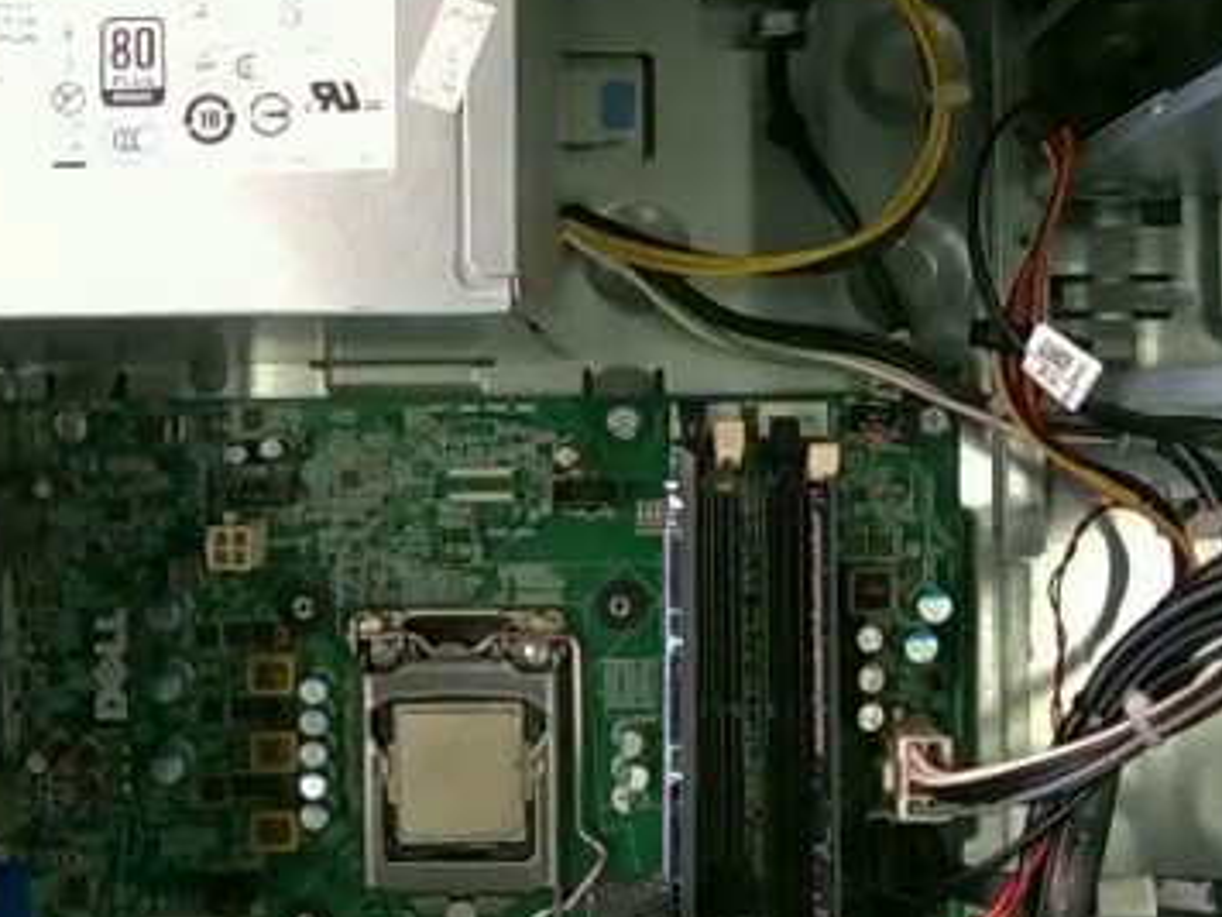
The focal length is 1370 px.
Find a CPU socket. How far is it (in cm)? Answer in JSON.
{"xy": [458, 681], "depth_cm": 31.6}
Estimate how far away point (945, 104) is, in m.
0.28
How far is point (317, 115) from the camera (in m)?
0.18
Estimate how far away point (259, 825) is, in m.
0.32
